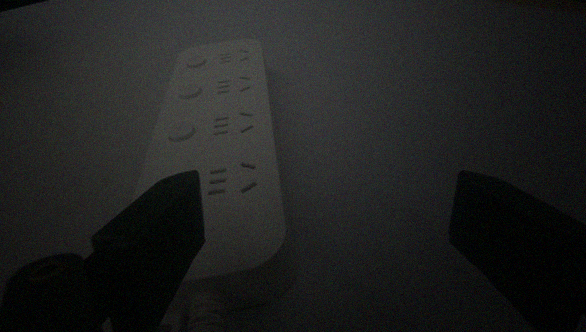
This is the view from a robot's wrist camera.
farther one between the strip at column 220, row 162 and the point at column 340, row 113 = The point at column 340, row 113.
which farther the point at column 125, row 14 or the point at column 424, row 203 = The point at column 125, row 14.
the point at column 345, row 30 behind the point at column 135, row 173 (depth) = 5.1in.
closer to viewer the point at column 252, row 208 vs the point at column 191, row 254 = The point at column 191, row 254.
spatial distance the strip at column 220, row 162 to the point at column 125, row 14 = 15.7in.
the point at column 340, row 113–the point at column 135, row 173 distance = 5.7in.
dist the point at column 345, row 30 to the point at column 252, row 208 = 10.5in.
